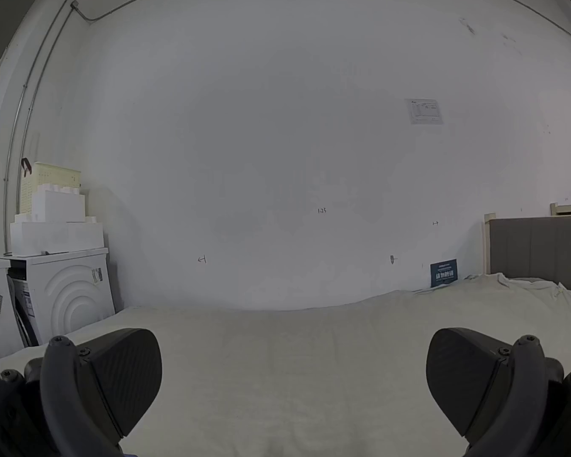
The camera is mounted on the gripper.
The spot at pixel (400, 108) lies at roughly 112.3 cm from the camera.
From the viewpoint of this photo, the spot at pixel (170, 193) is 123.5 cm away.
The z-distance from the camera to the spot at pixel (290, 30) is 115.2 cm.
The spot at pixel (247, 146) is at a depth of 119.2 cm.
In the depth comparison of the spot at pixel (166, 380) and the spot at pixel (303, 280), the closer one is the spot at pixel (166, 380).
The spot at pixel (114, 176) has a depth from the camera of 127.2 cm.
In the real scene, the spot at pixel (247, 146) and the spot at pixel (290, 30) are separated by 83.4 cm, point to point.
